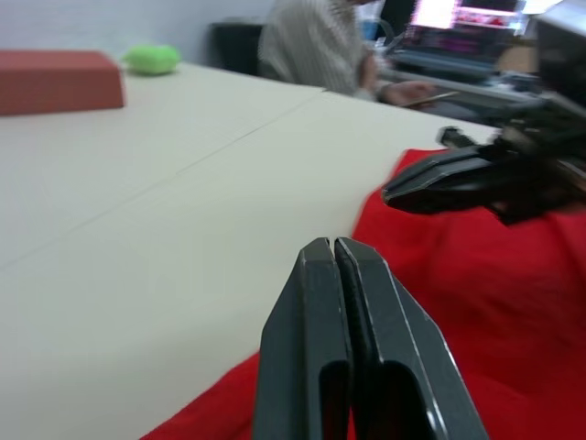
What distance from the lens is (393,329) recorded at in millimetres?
62

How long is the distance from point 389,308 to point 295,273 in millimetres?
20

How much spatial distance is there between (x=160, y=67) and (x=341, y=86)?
0.460 m

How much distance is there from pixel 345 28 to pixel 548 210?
896mm

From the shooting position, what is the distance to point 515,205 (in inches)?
7.44

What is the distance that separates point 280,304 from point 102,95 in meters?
0.471

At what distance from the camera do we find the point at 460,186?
0.590 feet

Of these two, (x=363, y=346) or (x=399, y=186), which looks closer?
(x=363, y=346)

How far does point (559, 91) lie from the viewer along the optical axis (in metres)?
0.174

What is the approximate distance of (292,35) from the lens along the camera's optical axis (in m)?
0.910

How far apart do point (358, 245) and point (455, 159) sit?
0.429 ft

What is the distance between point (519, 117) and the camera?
0.178m

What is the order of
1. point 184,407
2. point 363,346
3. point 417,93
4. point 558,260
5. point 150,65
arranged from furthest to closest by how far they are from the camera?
point 417,93 → point 150,65 → point 558,260 → point 184,407 → point 363,346

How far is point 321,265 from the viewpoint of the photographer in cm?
7.4

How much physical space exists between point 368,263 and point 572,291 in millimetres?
219

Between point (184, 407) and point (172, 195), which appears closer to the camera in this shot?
point (184, 407)

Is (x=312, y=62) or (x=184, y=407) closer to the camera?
(x=184, y=407)

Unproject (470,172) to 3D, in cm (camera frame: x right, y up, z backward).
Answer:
(9.0, 2.3, -18.2)

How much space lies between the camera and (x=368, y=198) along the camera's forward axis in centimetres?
30.3

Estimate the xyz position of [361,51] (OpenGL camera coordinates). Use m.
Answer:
(0.195, 0.477, -1.024)

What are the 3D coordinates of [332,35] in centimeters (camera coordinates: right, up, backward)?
(10.0, 46.2, -90.1)

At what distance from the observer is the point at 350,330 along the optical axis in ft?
0.215

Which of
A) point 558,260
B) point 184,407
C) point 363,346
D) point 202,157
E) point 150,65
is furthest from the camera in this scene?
point 150,65
